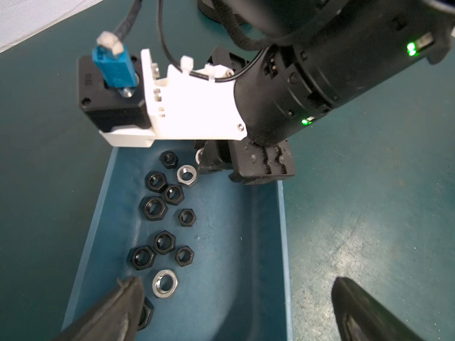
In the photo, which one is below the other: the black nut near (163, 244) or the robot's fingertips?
the robot's fingertips
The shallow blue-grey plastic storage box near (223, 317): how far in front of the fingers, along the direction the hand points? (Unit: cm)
5.8 cm
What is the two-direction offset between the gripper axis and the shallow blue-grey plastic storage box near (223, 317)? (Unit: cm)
1.4 cm to the left; 12.3 cm down
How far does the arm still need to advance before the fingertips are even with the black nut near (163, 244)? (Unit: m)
0.101 m
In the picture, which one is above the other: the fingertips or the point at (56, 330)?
the fingertips
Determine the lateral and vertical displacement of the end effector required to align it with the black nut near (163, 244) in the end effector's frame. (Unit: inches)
3.2 in to the left; 2.9 in down
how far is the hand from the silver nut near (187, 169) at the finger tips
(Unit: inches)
6.9 in
